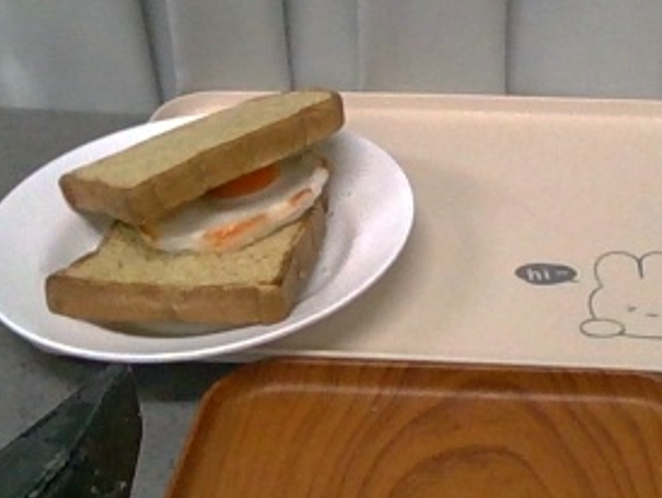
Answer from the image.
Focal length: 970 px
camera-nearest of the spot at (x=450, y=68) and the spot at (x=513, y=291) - the spot at (x=513, y=291)
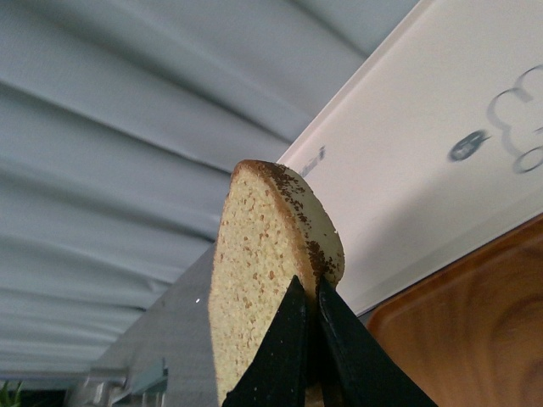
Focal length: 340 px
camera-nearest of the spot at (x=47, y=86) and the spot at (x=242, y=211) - the spot at (x=242, y=211)
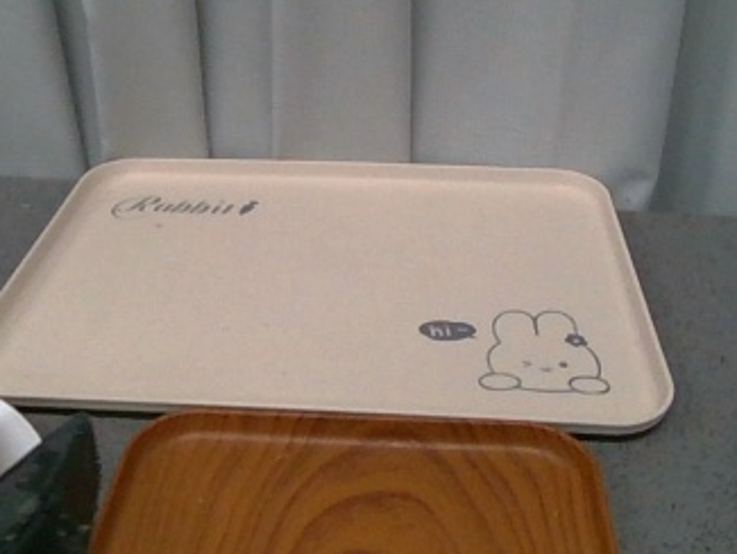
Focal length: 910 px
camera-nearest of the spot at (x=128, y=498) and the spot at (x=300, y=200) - the spot at (x=128, y=498)
